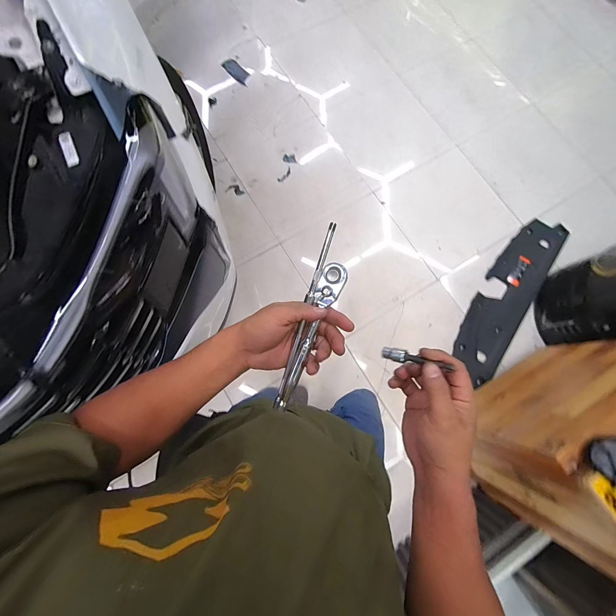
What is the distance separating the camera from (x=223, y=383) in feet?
1.166

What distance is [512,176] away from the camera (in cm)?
179.6

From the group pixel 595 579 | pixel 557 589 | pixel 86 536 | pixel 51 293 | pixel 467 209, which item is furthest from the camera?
pixel 467 209

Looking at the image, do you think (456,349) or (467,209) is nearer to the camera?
(456,349)

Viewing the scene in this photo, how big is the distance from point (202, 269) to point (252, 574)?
2.175 feet

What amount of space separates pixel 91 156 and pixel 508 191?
2087 mm

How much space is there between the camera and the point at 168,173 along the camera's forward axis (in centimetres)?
59.4

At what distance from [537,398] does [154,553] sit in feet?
3.876

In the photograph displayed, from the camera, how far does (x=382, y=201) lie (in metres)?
1.611

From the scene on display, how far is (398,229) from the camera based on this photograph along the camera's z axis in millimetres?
1562

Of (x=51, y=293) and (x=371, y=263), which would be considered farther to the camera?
(x=371, y=263)

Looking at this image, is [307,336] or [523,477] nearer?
[307,336]

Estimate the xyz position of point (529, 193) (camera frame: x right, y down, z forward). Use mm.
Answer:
(1357, -700, 1741)

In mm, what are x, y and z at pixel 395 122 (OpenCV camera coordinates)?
(564, -1194, 1824)

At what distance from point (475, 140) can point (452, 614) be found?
7.775 ft

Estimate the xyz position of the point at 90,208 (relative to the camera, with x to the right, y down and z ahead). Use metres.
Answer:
(-0.366, -0.168, 0.478)

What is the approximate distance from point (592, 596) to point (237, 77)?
9.211 ft

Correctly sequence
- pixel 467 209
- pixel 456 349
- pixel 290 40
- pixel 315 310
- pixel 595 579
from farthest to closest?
pixel 290 40 → pixel 467 209 → pixel 456 349 → pixel 595 579 → pixel 315 310

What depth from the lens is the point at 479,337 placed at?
56.49 inches

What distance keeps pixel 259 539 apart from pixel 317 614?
0.196 ft

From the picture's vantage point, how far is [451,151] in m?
1.697

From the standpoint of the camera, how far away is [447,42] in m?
1.931

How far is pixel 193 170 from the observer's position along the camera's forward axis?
729 mm
